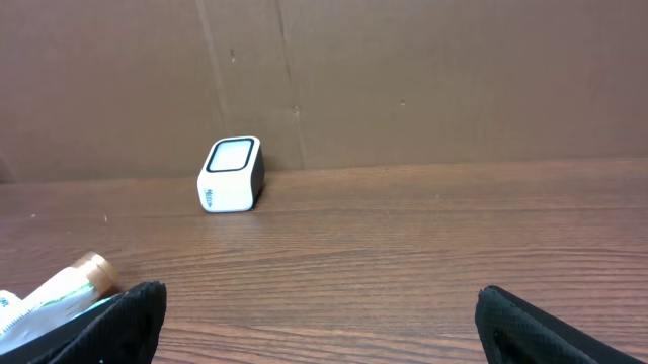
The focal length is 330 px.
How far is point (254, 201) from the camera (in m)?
0.54
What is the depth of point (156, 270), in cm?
41.9
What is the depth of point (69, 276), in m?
0.34
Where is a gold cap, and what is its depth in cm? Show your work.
Position in the image: (95, 267)
Endpoints: (83, 257), (112, 285)
Size in the image = √((112 − 83)² + (285 − 257)²) = 40 px
True size ≈ 4.5 cm
Distance from the camera = focal length × true size ÷ size in the image = 330 × 4.5 ÷ 40 = 37.1 cm
